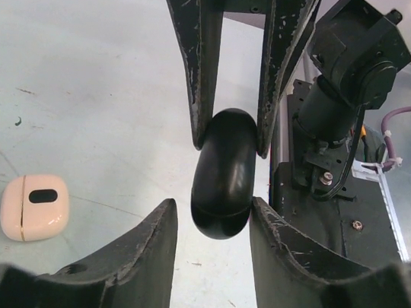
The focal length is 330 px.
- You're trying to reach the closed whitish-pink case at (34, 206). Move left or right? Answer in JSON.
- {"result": "left"}
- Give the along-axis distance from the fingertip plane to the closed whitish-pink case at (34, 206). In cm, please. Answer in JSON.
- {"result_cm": 4.3}
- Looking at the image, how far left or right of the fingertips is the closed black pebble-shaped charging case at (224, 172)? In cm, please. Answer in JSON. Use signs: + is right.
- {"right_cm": 0.5}
